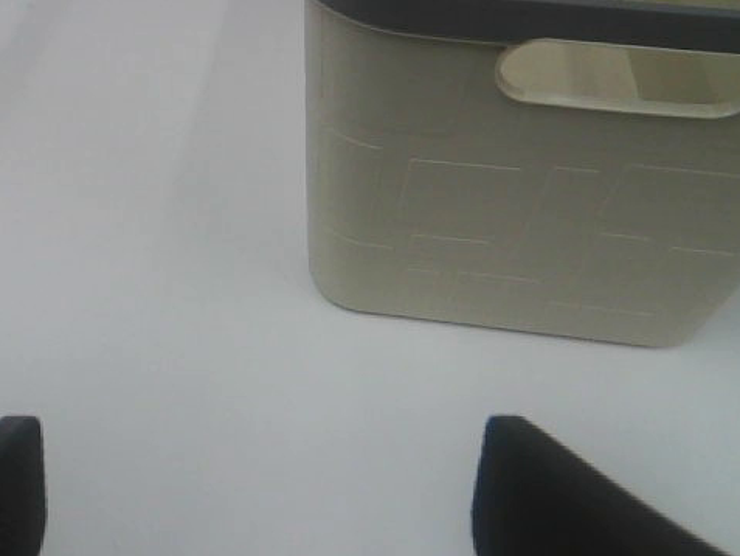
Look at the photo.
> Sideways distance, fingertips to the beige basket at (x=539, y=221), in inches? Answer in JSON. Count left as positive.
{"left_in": -5.1}
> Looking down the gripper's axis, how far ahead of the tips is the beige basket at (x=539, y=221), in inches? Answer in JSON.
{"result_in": 8.9}
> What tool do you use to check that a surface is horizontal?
A spirit level
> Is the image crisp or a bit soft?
A bit soft and grainy
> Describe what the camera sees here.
A beige plastic bin with a dark rim and a cut-out handle sits on a plain white surface, with two dark gripper fingers at the bottom edge.
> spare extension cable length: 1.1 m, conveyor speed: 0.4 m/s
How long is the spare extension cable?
1.1 m
